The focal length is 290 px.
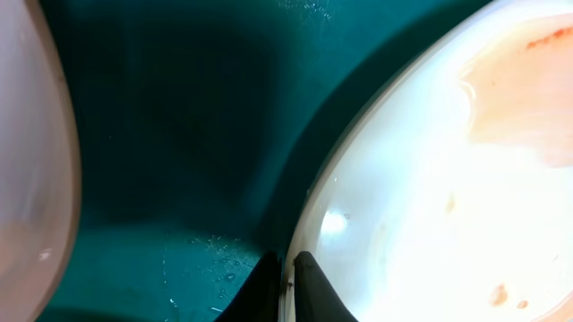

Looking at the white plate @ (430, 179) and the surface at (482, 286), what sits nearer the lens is the white plate @ (430, 179).
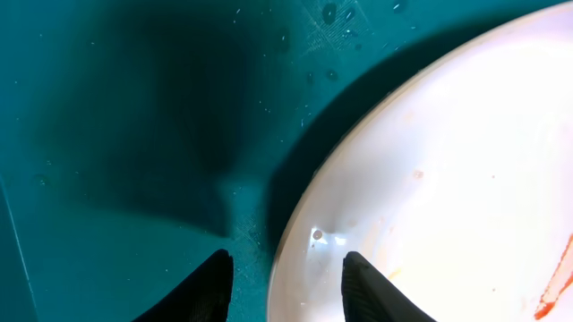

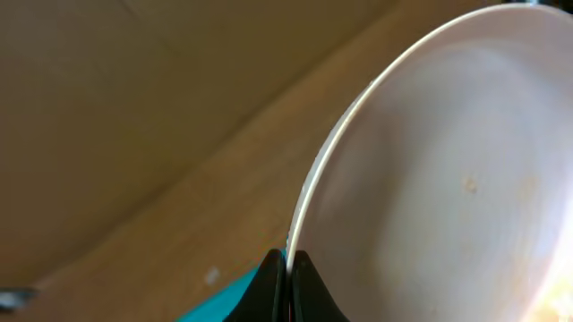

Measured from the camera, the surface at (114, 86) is 459 millimetres away.
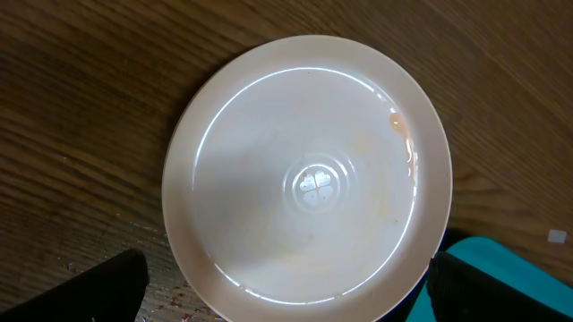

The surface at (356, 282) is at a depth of 208 millimetres.
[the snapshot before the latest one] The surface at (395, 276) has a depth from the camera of 128 millimetres.
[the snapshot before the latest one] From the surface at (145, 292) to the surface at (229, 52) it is 451 millimetres.
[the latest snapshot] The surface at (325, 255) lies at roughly 203 millimetres from the camera.
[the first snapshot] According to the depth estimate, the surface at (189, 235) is 92 millimetres from the camera.
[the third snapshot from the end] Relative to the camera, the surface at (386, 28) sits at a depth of 86 millimetres.
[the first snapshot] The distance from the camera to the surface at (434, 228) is 106 millimetres.
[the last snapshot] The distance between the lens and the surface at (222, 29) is 181 millimetres.
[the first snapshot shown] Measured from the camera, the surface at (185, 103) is 77 millimetres away.
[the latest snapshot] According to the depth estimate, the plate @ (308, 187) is 197 millimetres from the camera.
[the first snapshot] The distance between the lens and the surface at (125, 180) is 82 millimetres.
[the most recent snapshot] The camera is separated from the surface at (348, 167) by 203 millimetres.
